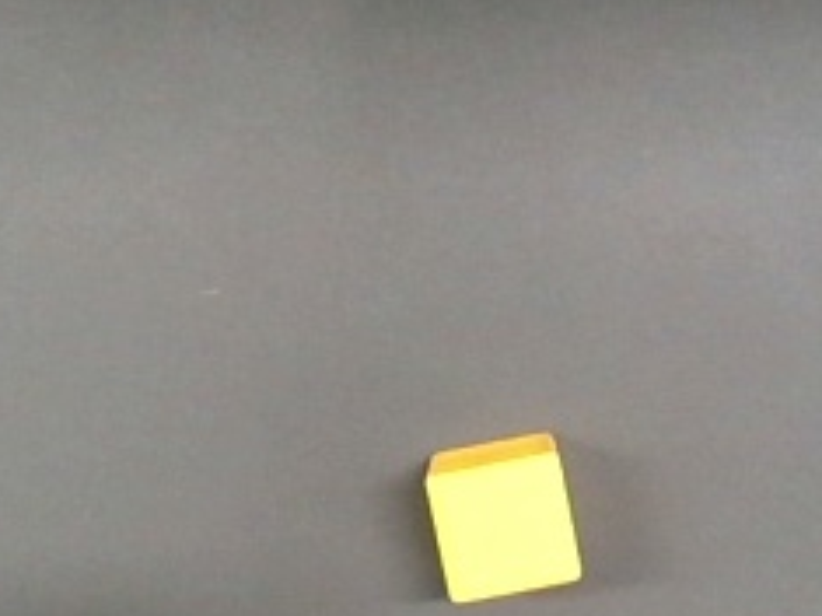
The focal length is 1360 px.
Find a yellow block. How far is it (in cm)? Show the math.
Position in the image: (505, 519)
Edges: (430, 533), (571, 505)
Size in the image = √((571 - 430)² + (533 - 505)²) = 144 px
True size ≈ 5.4 cm
Distance from the camera = focal length × true size / size in the image = 1360 × 5.4 / 144 = 51.0 cm
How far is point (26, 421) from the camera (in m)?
0.557
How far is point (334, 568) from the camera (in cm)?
56.2
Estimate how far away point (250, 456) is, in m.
0.557
